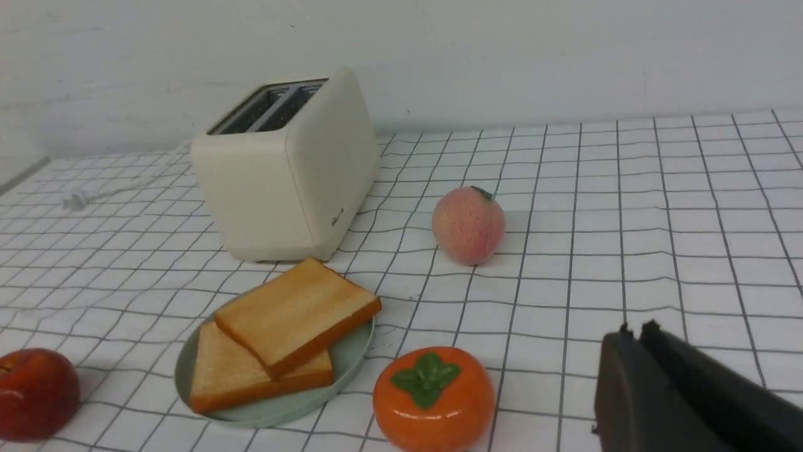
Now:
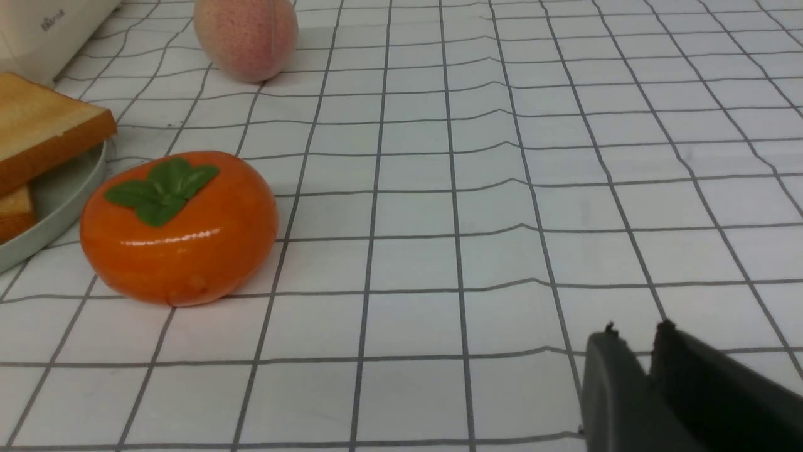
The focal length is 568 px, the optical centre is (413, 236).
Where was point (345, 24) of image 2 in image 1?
[538, 209]
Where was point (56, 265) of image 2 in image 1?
[345, 409]
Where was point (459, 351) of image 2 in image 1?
out of view
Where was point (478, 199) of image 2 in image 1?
hidden
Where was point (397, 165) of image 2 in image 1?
[580, 350]
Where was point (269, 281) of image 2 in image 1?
[485, 444]
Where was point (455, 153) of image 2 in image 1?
hidden
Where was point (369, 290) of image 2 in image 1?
out of view
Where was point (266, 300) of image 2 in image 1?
out of view
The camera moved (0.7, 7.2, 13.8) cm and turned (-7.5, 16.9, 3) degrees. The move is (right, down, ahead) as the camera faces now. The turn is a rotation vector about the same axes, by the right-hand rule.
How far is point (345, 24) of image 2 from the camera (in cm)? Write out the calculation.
Same point in image 1: (538, 209)
Lens distortion: small
Corrected for the turn = (538, 209) rotated by (7.5, -16.9, -3) degrees = (365, 132)
Shift in y = 132 - 24 = 108 px
Pixels from centre = 132 - 236 = -104 px
Depth = (focal length * move down - pixels from centre * move ahead) / shift = (568 * 7.2 - (-104) * 13.8) / 108 = (4089.6 - (-1435.2)) / 108 = 5524.8 / 108 = 51.2 cm
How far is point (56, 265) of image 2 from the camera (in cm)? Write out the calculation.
Same point in image 1: (345, 409)
Lens distortion: small
Corrected for the turn = (345, 409) rotated by (7.5, -16.9, -3) degrees = (177, 348)
Shift in x = 177 - 56 = 121 px
Pixels from centre = 177 - 413 = -236 px
Depth = (focal length * move right - pixels from centre * move ahead) / shift = (568 * 0.7 - (-236) * 13.8) / 121 = (397.6 - (-3256.8)) / 121 = 3654.4 / 121 = 30.2 cm
